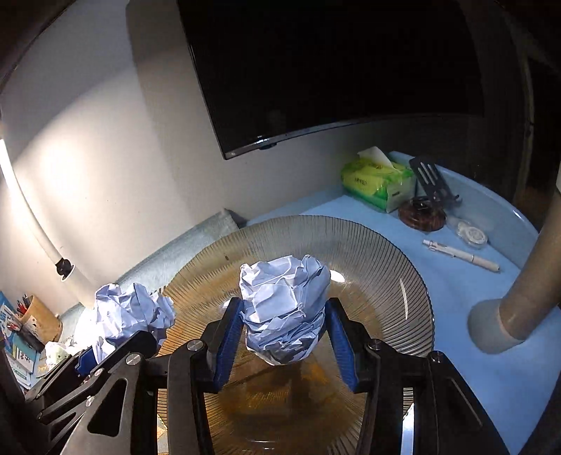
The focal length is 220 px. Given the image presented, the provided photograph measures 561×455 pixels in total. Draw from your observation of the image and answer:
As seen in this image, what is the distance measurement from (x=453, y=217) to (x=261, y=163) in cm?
37.2

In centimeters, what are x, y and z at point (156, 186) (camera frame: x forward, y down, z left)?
(32.5, -10.9, 22.5)

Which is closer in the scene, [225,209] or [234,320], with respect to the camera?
[234,320]

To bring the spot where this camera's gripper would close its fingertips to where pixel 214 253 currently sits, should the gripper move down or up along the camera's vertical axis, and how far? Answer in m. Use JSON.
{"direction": "up", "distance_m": 0.030}

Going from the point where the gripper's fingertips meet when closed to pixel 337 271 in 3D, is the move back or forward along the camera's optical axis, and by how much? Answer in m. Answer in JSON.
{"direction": "forward", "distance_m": 0.116}

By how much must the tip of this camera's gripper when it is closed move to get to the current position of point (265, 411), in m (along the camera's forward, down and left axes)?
(0.037, 0.123, 0.018)

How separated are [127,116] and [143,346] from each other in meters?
0.350

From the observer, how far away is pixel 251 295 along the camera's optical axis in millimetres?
111

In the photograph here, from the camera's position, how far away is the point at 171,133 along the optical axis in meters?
0.288

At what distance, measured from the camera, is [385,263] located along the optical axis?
0.198m

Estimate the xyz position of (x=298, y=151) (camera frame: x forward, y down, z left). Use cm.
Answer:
(39.9, -19.3, -2.9)

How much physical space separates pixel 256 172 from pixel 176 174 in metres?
0.149

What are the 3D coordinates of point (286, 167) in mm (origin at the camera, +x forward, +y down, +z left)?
(409, -160, -6)

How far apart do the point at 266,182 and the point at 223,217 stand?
0.354 ft

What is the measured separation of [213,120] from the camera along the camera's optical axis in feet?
0.734

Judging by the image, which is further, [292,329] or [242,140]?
[242,140]

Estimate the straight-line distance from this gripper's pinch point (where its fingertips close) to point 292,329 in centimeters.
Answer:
2.7

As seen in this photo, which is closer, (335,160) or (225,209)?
(225,209)

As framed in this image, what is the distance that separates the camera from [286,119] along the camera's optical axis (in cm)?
25.5

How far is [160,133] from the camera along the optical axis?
0.920 feet

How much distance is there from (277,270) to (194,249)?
1.052 ft

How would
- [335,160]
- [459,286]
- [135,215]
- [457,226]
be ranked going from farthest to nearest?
[335,160]
[135,215]
[457,226]
[459,286]

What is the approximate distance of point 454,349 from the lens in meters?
0.160

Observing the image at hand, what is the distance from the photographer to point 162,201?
345 mm

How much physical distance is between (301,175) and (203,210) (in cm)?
21.0

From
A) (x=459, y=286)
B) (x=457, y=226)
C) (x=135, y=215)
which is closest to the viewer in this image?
(x=459, y=286)

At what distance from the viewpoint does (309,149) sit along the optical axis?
40.5 centimetres
